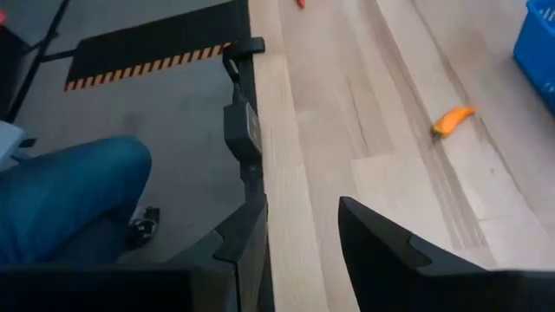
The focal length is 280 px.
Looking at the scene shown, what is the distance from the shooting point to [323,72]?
13.80 inches

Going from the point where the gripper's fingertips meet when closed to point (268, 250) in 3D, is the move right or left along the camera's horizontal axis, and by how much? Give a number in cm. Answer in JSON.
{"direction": "left", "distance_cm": 2.0}

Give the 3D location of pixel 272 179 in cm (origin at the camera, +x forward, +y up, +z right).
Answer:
(29.5, -2.2, -0.6)

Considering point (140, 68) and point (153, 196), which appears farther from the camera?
point (140, 68)

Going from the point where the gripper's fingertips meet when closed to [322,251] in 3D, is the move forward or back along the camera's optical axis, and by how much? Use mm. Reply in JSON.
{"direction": "forward", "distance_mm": 144}

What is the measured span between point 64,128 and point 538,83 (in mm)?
1945

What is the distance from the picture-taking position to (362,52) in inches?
14.01

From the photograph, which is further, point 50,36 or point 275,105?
point 50,36

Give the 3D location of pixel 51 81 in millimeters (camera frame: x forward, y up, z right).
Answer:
(1776, 488, -1447)

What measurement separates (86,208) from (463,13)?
0.769m

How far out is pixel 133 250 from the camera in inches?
45.76

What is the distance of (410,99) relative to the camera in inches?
12.29

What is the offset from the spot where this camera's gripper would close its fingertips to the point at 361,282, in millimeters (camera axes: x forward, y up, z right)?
(-26, -19, 14)

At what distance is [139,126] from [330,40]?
1.368 meters

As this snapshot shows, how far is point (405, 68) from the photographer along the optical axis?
13.08 inches

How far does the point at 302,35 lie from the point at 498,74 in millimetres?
237

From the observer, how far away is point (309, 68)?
0.358 meters

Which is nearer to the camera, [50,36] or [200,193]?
[200,193]

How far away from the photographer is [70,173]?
1.947ft

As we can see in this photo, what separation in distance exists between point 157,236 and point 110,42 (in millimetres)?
1411

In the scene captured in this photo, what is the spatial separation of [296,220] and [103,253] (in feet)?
1.999

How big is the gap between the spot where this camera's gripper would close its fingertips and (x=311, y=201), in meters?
0.171

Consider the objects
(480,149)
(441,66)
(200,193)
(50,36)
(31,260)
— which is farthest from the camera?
(50,36)

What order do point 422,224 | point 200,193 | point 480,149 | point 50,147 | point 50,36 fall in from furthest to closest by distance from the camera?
1. point 50,36
2. point 50,147
3. point 200,193
4. point 480,149
5. point 422,224

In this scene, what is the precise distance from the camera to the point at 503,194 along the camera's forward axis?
0.820ft

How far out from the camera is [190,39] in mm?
1733

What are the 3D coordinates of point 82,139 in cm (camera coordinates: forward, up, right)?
(150.7, 10.4, -105.8)
